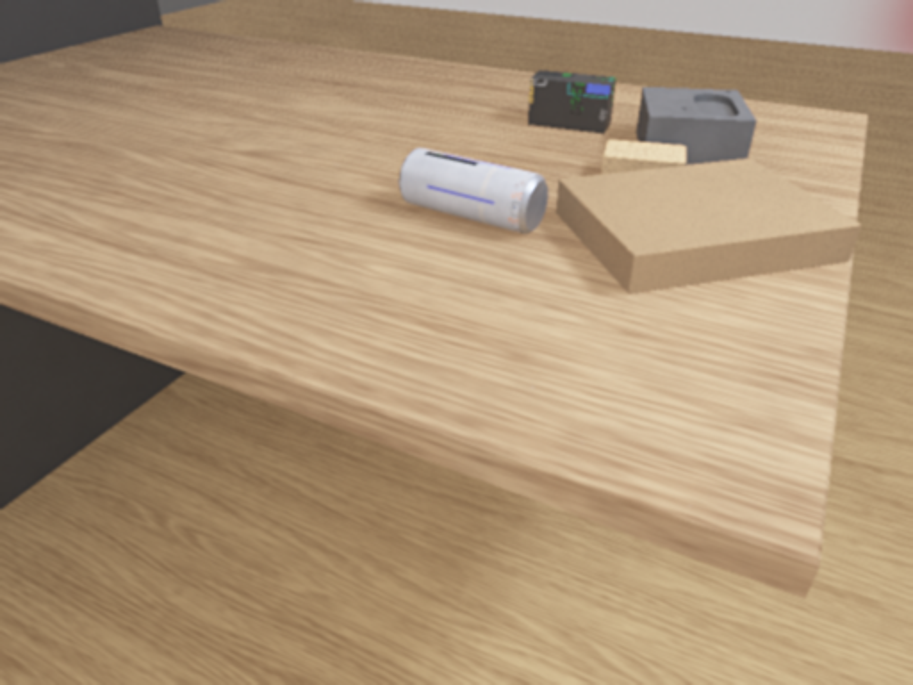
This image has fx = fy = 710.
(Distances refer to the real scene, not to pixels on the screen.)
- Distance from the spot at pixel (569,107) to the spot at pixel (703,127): 18 cm
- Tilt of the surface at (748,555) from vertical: 0 deg
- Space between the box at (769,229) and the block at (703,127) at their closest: 6 cm
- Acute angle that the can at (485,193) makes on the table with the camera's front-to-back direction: 58 deg
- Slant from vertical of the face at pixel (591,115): 0 deg
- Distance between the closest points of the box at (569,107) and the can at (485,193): 24 cm
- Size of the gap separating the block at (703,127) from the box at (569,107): 3 cm
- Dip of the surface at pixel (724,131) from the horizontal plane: 90 deg
